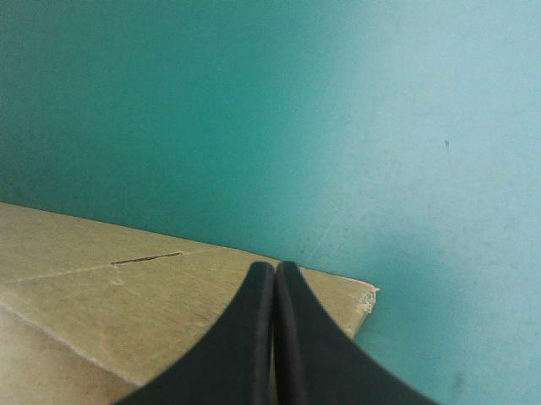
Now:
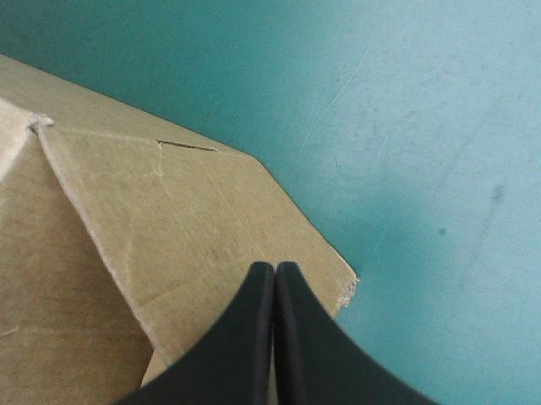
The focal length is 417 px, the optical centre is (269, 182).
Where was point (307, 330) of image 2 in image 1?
on the gripper
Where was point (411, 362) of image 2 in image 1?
out of view
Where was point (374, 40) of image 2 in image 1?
[330, 214]
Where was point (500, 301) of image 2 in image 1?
out of view
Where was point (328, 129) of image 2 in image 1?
hidden
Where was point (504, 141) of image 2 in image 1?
[457, 322]
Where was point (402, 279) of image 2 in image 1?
out of view
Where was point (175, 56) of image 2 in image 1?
[149, 218]
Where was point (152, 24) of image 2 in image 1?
[129, 187]
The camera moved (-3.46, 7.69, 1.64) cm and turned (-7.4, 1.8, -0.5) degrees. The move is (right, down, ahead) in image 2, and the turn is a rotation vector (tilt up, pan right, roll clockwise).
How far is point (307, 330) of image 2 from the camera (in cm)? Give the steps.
Match in image 1: it moves with the camera, so can't triangulate
Depth by eye ≈ 8.3 cm
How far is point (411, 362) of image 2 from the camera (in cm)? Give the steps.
Match in image 1: out of view, so can't triangulate
Depth by eye ≈ 26.2 cm
